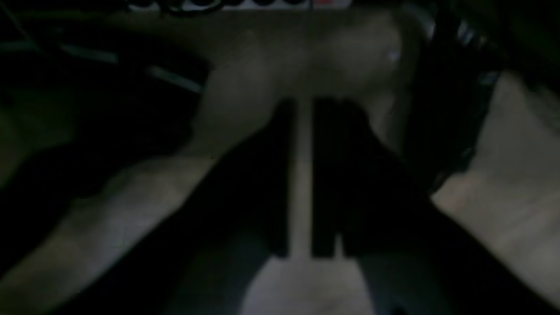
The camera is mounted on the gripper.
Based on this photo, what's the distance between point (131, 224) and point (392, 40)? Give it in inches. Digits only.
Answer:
27.6
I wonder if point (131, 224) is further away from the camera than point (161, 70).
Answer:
yep
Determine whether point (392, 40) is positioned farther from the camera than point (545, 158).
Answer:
nope
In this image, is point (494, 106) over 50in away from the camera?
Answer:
nope
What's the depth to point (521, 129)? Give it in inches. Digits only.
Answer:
26.5
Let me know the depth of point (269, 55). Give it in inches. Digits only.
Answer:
25.2
